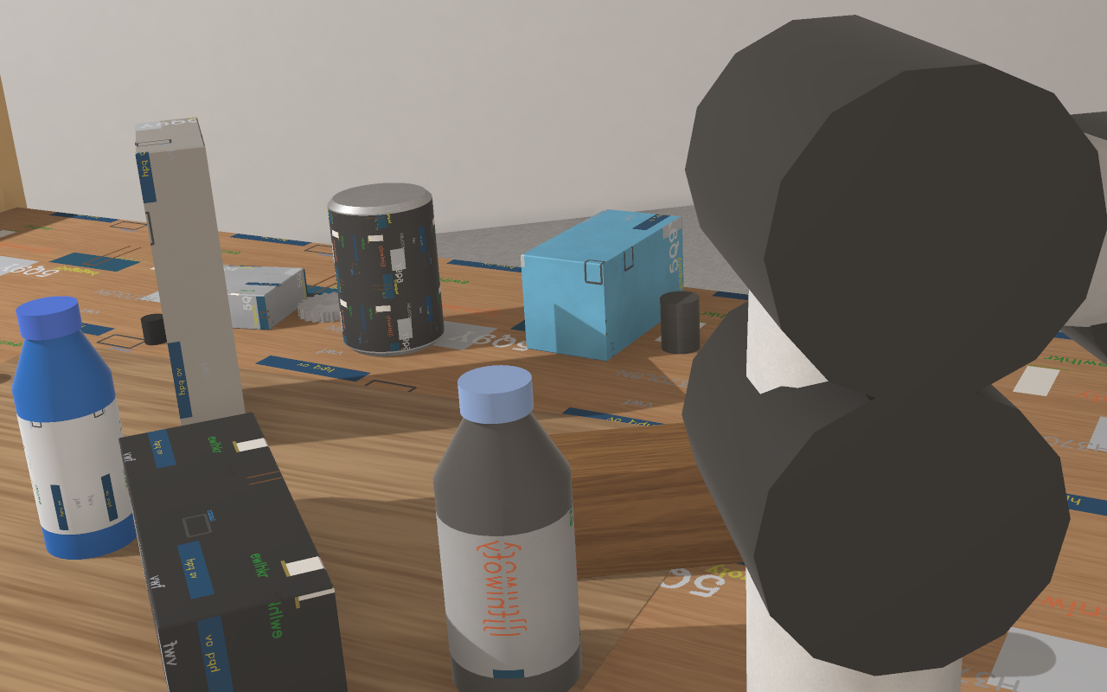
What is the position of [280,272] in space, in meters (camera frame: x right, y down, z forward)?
(-0.216, -0.059, 1.068)

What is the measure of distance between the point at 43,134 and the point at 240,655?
3608mm

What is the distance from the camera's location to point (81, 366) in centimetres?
68.2

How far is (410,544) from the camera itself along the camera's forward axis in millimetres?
703

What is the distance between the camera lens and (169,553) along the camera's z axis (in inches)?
22.05

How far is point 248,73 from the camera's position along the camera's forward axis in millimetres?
3860

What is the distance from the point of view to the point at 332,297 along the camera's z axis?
1067mm

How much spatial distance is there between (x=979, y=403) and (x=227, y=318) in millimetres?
545

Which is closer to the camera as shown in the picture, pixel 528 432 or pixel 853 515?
pixel 853 515

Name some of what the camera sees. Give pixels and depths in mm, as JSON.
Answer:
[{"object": "cylinder", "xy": [680, 322], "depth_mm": 924}]

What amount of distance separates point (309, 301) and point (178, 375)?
0.859ft

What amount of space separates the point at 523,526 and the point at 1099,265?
0.775ft

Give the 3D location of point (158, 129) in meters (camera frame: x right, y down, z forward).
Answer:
(-0.240, -0.132, 0.818)

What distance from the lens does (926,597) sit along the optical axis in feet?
1.220

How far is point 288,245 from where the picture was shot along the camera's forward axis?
1240mm

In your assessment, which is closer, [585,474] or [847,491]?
[847,491]

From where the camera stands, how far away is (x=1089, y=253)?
341 mm

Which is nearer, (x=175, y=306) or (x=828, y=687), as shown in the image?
(x=828, y=687)
